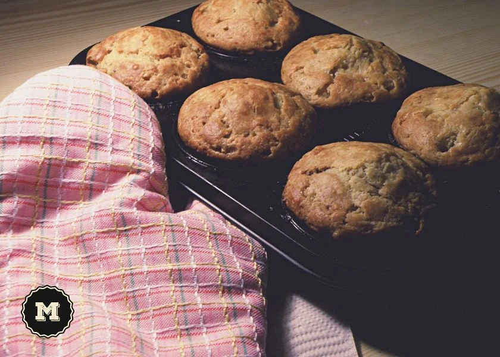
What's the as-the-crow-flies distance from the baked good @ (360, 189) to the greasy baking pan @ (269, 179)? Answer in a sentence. The 3D distance between the baked good @ (360, 189) and the greasy baking pan @ (269, 179) comes to 56 millimetres.
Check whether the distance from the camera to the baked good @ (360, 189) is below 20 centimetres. no
